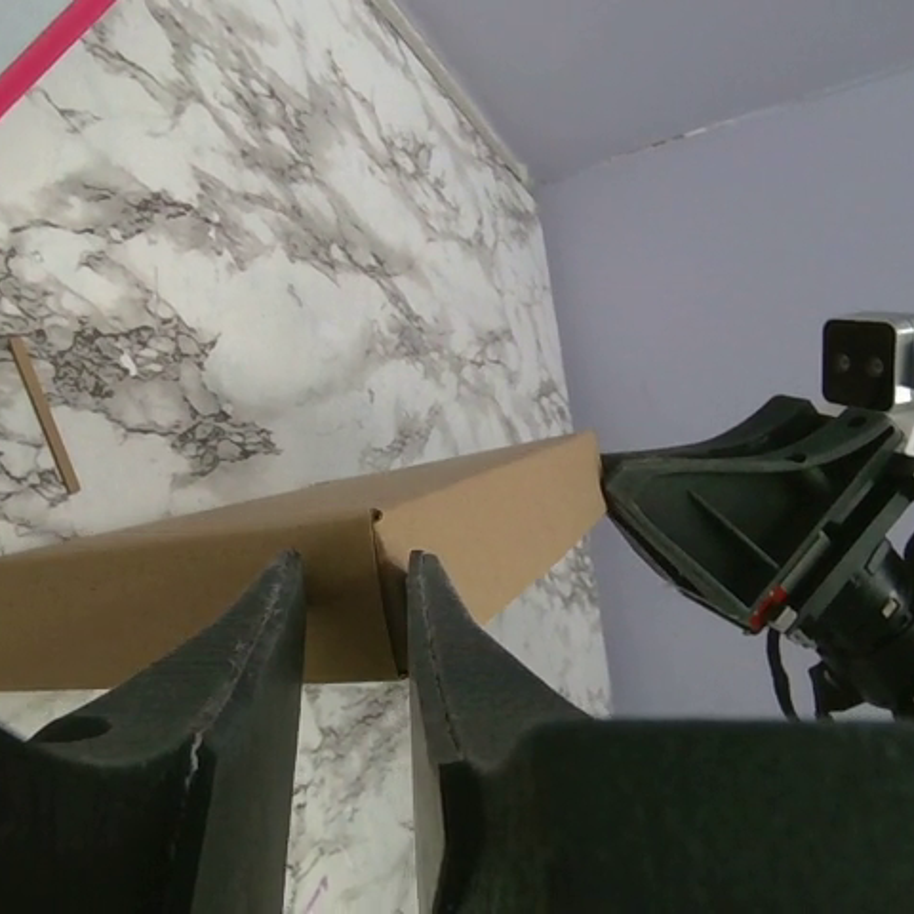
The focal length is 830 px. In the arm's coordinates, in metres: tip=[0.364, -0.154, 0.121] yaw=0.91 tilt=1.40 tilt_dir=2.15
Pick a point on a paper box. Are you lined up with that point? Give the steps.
Paper box: at (54, 617)
Spot straight below the gripper: (166, 590)
Offset right in the picture ≈ -0.001 m
Offset up in the picture ≈ -0.003 m
Picture right, in the arm's axes = (cos(yaw), sin(yaw)) = (cos(0.91), sin(0.91)) = (0.614, 0.790)
Picture up, in the arm's axes = (-sin(yaw), cos(yaw)) = (-0.790, 0.614)
Move = offset right × picture right + offset up × picture up = -0.001 × (0.614, 0.790) + (-0.003) × (-0.790, 0.614) = (0.002, -0.003) m
New position = tip + move = (0.364, -0.154) + (0.002, -0.003) = (0.366, -0.157) m
Distance to move = √(0.002² + (-0.003)²) = 0.004 m
Lined up (within 0.02 m)? 0.004 < 0.02, so yes
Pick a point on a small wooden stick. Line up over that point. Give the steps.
Small wooden stick: at (16, 343)
Spot straight below the gripper: (166, 590)
Offset right in the picture ≈ 0.012 m, after correcting for the viewing angle (in raw pixels, the point is left of the landing spot)
Offset up in the picture ≈ 0.079 m
Picture right, in the arm's axes = (cos(yaw), sin(yaw)) = (cos(0.91), sin(0.91)) = (0.614, 0.790)
Picture up, in the arm's axes = (-sin(yaw), cos(yaw)) = (-0.790, 0.614)
Move = offset right × picture right + offset up × picture up = 0.012 × (0.614, 0.790) + 0.079 × (-0.790, 0.614) = (-0.055, 0.058) m
New position = tip + move = (0.364, -0.154) + (-0.055, 0.058) = (0.309, -0.096) m
Distance to move = √((-0.055)² + 0.058²) = 0.080 m
Lined up before the move (within 0.02 m)? 0.080 ≥ 0.02, so no
